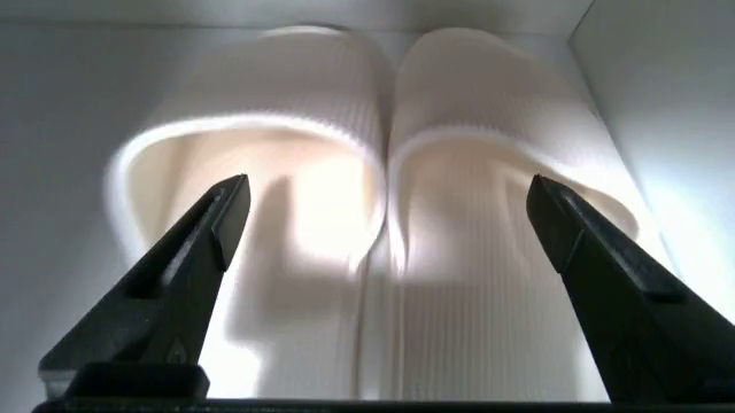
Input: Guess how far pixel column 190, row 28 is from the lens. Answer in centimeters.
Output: Its depth is about 25 cm.
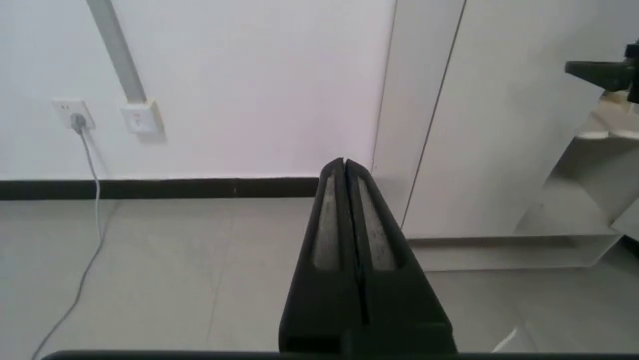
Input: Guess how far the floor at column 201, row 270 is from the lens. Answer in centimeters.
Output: Its depth is about 71 cm.
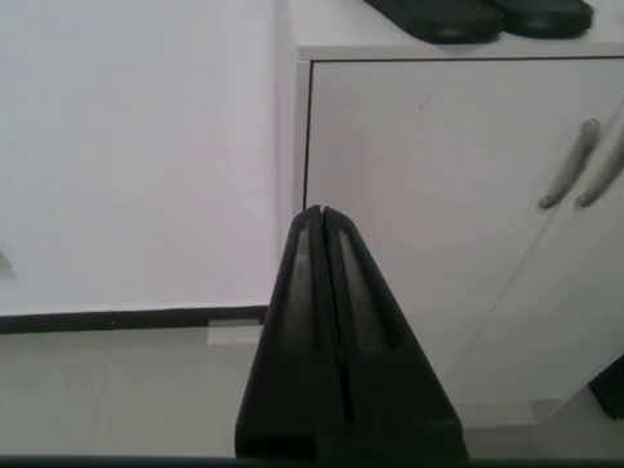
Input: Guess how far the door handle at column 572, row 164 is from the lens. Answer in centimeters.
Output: Its depth is about 36 cm.
